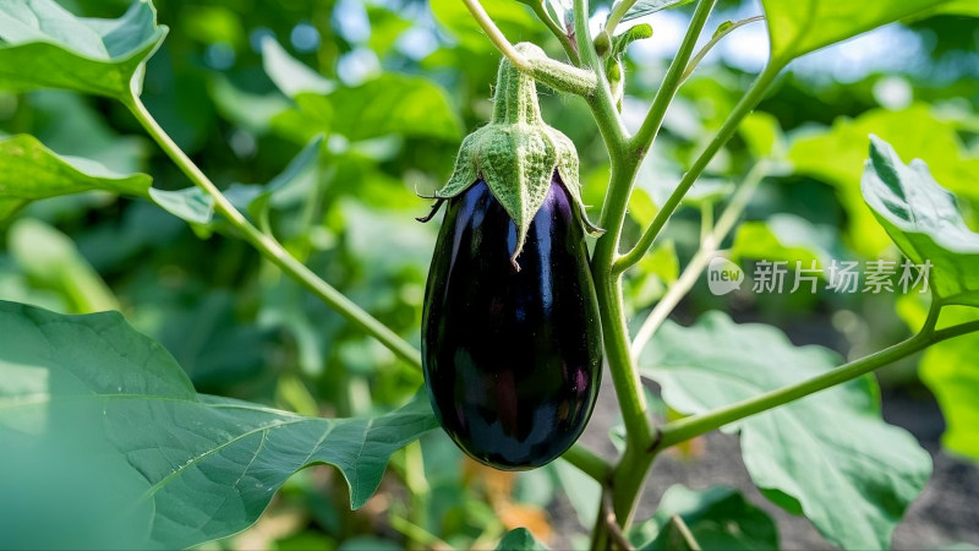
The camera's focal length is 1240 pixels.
1. What's the distance from my viewpoint to the green plant stem with fuzz at (272, 243)? Roughly is fine. Answer in a sentence.
It's about 70cm away.
2. For this photo, is the spot at pixel (964, 381) or the spot at pixel (464, 239) closer to the camera? Answer in a sentence.
The spot at pixel (464, 239) is closer to the camera.
3. Distance of the eggplant at (510, 328) from camera < 72cm?
yes
4. The green calyx at (517, 153) is how far from the camera? Roughly is fine. Tell me briefly.
Close to 56cm.
